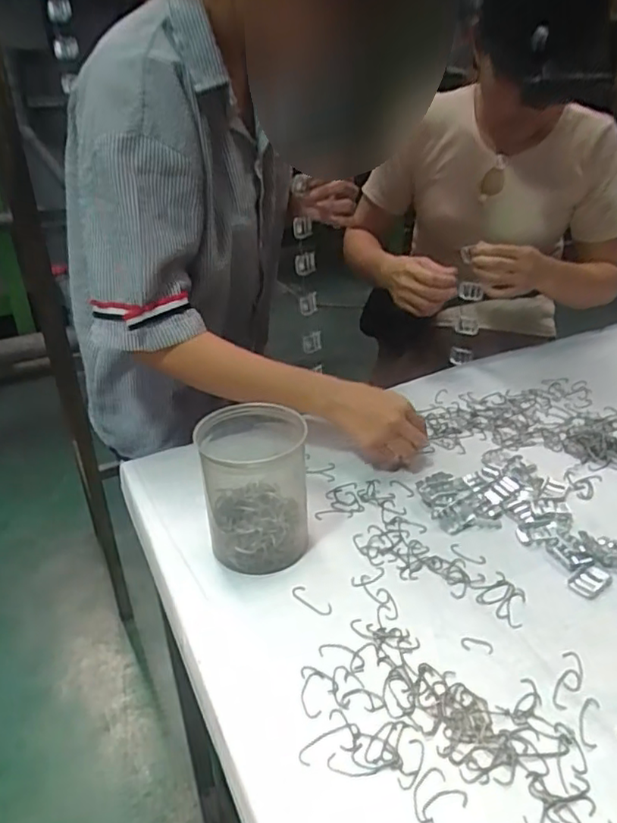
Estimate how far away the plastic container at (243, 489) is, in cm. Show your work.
Endpoints: (250, 403), (251, 574)
Real size ~ 16.7 cm
Size in pixels = sqrt((251 - 250)**2 + (574 - 403)**2) = 171 px
Focal length ~ 610 px
Depth = focal length * real size / size in pixels = 610 * 16.7 / 171 = 59.6 cm
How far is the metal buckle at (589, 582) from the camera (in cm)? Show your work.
Endpoints: (576, 594), (602, 568)
Real size ~ 3.3 cm
Size in pixels = sqrt((602 - 576)**2 + (594 - 568)**2) = 37 px
Depth = focal length * real size / size in pixels = 610 * 3.3 / 37 = 54.4 cm
